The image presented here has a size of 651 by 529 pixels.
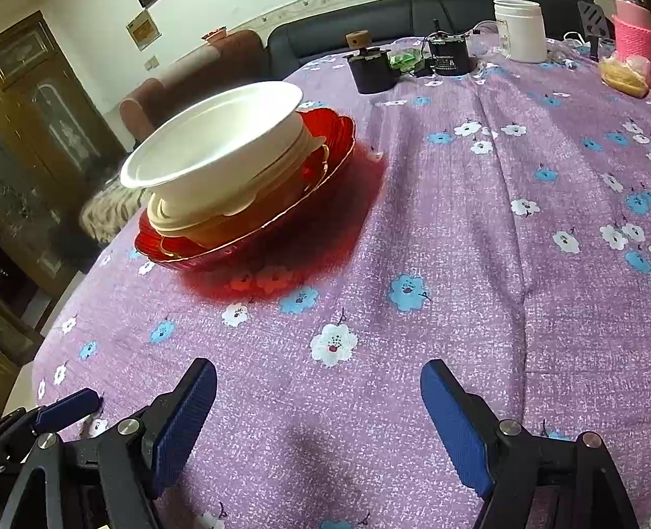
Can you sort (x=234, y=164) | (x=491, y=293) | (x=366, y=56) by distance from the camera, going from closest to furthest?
(x=491, y=293) < (x=234, y=164) < (x=366, y=56)

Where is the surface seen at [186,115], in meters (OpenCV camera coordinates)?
(-0.129, -0.141, 0.250)

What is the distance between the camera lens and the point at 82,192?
2351mm

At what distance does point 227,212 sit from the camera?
0.179 meters

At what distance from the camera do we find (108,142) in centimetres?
252.5

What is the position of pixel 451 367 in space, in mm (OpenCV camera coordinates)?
(59, 47, 132)

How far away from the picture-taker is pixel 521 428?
0.215 ft

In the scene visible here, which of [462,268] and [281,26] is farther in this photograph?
[281,26]

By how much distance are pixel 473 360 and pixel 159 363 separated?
0.627 ft

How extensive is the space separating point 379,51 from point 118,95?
10.102ft

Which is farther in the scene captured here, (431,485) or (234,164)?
(234,164)

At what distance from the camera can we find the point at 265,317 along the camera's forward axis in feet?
0.610

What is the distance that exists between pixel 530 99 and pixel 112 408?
467mm

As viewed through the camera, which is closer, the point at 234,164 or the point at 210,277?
the point at 234,164

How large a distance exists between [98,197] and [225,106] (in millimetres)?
2581

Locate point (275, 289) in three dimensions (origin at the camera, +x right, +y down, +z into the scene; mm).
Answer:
(-32, 16, 200)

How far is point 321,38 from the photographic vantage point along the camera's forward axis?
1.292m

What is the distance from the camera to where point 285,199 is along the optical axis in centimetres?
19.9

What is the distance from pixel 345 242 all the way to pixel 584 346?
0.159 metres

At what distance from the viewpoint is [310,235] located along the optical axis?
0.740 feet

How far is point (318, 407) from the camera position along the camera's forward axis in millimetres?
138

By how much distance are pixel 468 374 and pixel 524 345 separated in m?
0.032

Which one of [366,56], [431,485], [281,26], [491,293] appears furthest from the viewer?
[281,26]
